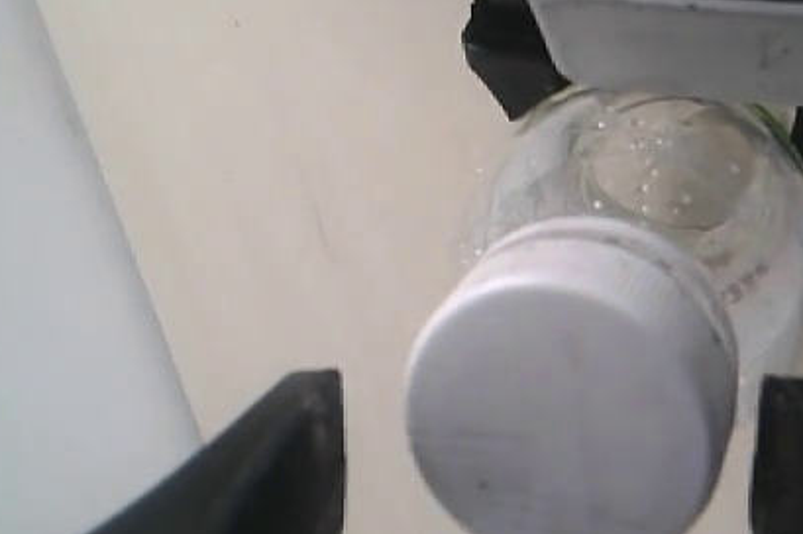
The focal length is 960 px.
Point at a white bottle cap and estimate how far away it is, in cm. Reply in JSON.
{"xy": [576, 370], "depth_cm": 11.2}
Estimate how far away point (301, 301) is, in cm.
47.1
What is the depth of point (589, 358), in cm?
11.2
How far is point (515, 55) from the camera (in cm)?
22.2
